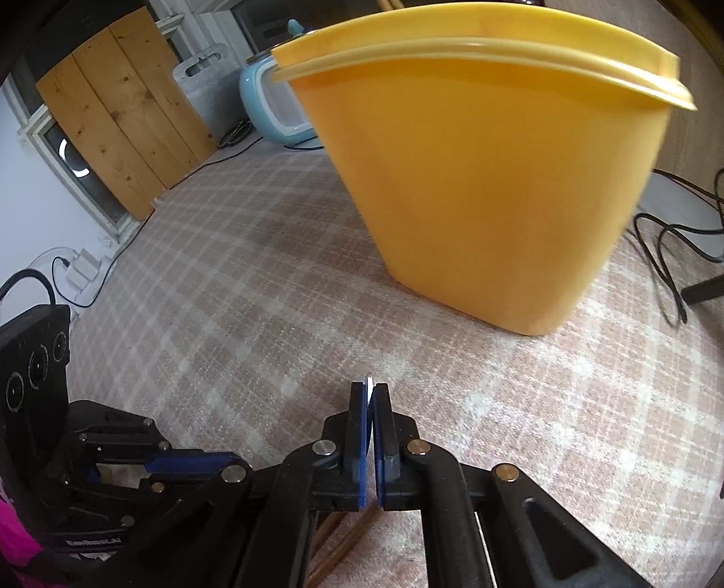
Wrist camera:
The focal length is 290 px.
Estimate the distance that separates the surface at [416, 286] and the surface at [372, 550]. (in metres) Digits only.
0.142
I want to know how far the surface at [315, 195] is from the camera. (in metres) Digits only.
0.264
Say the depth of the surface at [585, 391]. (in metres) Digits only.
0.108
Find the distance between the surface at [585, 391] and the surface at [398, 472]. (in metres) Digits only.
0.112
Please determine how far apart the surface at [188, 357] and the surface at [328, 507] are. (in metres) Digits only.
0.190
